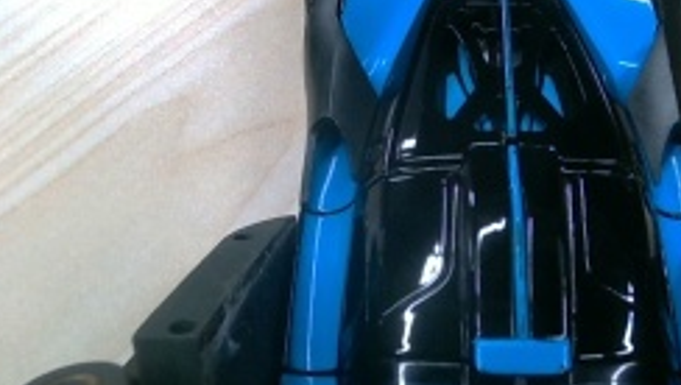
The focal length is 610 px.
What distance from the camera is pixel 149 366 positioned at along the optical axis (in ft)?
0.21

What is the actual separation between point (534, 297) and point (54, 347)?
0.282 ft

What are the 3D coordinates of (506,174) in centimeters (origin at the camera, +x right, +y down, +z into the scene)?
(2.1, -0.2, 7.6)

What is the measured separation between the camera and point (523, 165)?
76 mm

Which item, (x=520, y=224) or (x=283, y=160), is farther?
(x=283, y=160)

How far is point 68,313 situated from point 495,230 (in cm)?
8.2

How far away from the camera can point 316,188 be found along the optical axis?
8.7cm

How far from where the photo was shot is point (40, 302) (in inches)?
4.65

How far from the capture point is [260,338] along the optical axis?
0.08 metres

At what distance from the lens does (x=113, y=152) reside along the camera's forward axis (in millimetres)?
131

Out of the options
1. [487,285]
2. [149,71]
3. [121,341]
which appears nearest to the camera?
[487,285]

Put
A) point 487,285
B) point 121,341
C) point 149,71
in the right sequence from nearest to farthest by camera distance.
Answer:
1. point 487,285
2. point 121,341
3. point 149,71

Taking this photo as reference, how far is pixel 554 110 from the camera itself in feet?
0.26

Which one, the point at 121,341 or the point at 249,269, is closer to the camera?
the point at 249,269

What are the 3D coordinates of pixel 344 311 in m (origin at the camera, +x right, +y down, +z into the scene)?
(0.001, 0.016, 0.080)

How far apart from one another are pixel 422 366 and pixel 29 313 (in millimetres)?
79

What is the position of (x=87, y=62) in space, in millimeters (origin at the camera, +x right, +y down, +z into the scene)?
(-54, -28, 143)

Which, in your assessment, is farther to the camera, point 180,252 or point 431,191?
point 180,252

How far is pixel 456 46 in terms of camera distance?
0.09m

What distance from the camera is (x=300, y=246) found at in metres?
0.09

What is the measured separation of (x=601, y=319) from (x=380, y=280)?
1.10 inches

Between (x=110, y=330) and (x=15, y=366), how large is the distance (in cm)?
1.6
